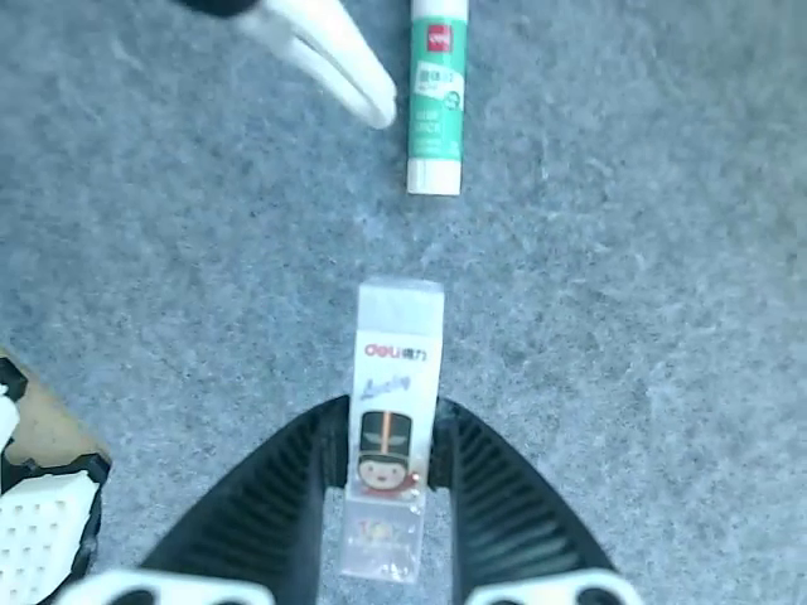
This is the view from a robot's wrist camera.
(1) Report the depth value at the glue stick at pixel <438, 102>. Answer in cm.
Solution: Maybe 20.6 centimeters.
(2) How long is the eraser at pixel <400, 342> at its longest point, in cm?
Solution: Estimated 6.7 centimeters.
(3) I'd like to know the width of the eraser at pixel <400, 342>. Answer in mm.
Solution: Just about 17 millimeters.
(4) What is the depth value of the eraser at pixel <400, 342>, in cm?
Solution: It's 11.6 centimeters away.
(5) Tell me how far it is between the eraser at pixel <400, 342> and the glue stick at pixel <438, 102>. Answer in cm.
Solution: Best guess: 12.1 centimeters.
